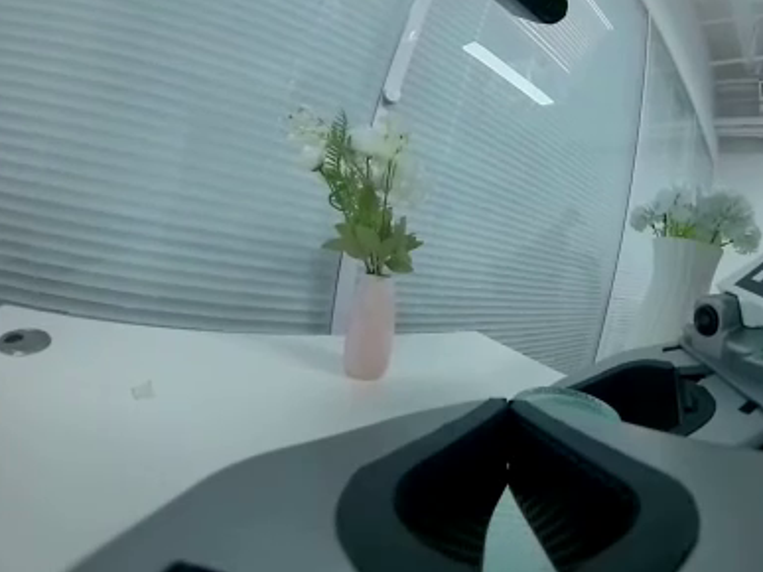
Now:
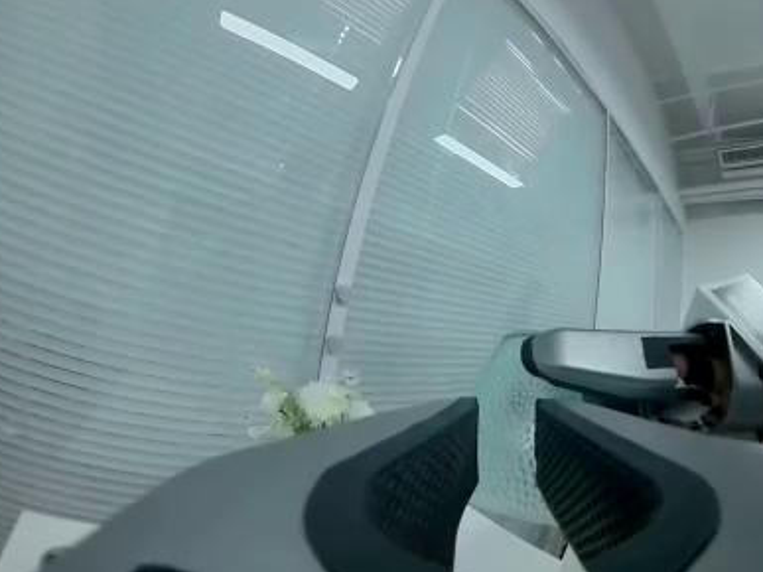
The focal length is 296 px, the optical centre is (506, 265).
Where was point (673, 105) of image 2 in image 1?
[714, 28]
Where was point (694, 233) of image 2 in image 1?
[726, 168]
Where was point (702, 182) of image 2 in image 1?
[739, 114]
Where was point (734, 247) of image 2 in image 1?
out of view
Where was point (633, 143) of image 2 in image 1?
[672, 54]
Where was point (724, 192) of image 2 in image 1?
[760, 127]
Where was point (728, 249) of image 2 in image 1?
[758, 187]
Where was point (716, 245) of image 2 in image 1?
[746, 182]
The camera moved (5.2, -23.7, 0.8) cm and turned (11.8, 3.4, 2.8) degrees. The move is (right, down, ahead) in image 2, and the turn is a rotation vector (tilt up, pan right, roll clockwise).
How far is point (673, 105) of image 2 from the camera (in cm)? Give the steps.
Same point in image 1: (714, 28)
Lens distortion: too large to triangulate
Depth by eye ≈ 252.2 cm
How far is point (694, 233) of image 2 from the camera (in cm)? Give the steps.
Same point in image 1: (726, 168)
Lens distortion: too large to triangulate
Depth by eye ≈ 319.7 cm
